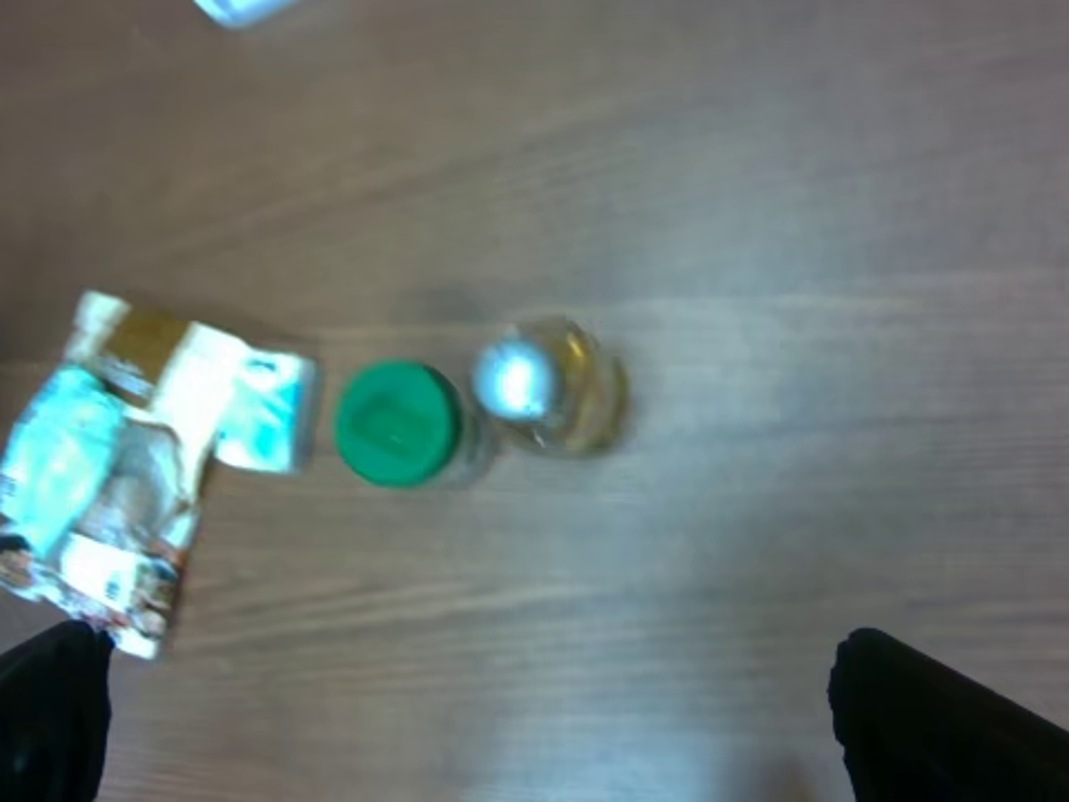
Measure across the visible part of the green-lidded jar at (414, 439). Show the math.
True size ≈ 6.3 cm
Edges: (414, 362), (414, 486)
Size in the image = 486 − 362 = 124 px
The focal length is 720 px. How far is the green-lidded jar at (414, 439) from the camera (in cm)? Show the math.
Distance = focal length × true size / size in the image = 720 × 6.3 / 124 = 36.6 cm
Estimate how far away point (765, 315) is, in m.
0.396
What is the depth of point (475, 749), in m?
0.425
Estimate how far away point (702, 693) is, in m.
0.390
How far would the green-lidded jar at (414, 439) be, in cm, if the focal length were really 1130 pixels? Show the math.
Distance = focal length × true size / size in the image = 1130 × 6.3 / 124 = 57.4 cm
